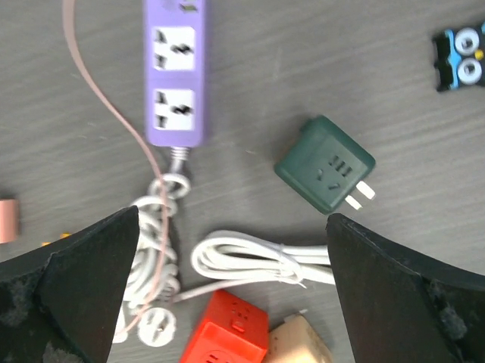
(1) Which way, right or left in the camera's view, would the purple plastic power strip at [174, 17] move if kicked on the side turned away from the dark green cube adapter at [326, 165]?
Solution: right
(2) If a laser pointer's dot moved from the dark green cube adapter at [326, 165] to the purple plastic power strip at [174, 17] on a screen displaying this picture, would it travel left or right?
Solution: left
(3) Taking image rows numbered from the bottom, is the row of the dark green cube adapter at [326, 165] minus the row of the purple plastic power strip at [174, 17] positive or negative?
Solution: negative
